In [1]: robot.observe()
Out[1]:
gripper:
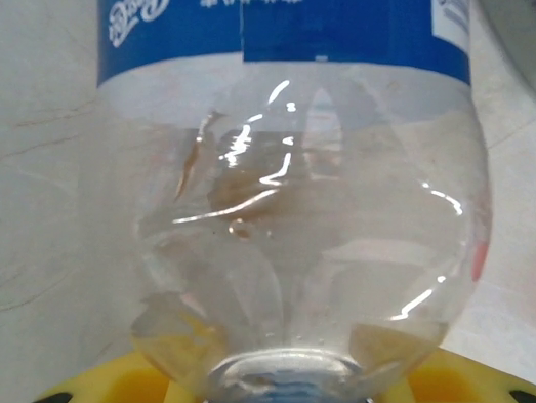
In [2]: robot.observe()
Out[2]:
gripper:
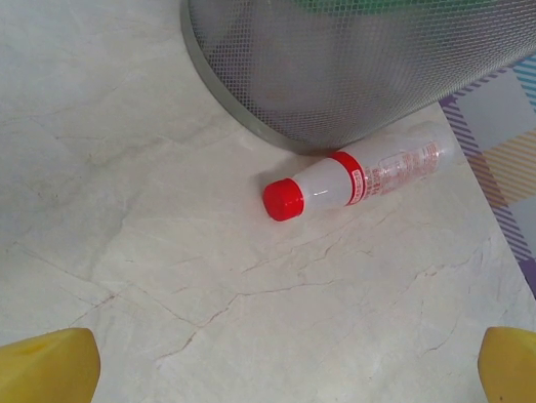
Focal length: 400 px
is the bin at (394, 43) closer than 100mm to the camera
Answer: no
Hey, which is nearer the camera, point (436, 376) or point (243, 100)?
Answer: In the depth comparison of point (436, 376) and point (243, 100), the closer one is point (243, 100).
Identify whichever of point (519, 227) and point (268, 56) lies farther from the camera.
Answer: Of point (519, 227) and point (268, 56), the one with the larger depth is point (519, 227).
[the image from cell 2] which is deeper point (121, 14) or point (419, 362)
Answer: Of point (121, 14) and point (419, 362), the one farther from the camera is point (419, 362).
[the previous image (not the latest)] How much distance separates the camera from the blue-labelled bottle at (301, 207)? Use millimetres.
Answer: The image puts the blue-labelled bottle at (301, 207) at a depth of 59mm.
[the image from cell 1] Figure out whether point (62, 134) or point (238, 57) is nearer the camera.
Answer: Between point (238, 57) and point (62, 134), the one closer to the camera is point (238, 57).
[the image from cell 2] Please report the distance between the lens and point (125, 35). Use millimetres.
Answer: Point (125, 35) sits 297mm from the camera.
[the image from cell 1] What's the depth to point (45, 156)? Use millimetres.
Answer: Point (45, 156) has a depth from the camera of 108mm.
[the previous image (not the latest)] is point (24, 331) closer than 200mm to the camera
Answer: yes
